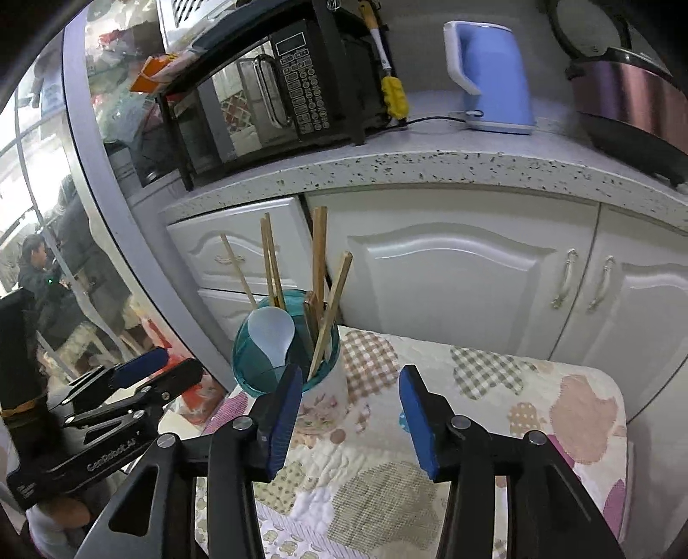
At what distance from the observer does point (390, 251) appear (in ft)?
1.32

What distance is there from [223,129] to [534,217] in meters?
0.60

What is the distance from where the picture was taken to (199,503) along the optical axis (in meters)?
0.24

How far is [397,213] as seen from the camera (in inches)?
13.75

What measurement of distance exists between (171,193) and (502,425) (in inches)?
36.49

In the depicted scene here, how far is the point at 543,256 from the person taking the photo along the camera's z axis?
29.2cm

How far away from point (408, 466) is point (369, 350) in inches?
7.11

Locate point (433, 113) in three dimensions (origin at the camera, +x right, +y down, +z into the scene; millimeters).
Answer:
(232, -514, 547)

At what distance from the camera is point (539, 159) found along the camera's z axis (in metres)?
0.20

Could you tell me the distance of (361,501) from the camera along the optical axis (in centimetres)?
22.8

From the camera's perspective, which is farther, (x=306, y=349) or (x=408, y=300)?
(x=408, y=300)

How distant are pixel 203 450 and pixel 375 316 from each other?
0.46 m

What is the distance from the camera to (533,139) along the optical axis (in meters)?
0.30

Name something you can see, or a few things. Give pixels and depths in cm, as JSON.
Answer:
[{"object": "pale spoon", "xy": [271, 335], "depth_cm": 28.9}, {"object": "holder", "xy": [318, 395], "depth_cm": 24.1}]

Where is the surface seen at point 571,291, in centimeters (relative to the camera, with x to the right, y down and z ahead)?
(34.2, -2.1, 29.7)

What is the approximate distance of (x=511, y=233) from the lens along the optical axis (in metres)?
0.29

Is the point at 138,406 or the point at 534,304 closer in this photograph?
the point at 138,406

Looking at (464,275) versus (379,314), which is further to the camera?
(379,314)
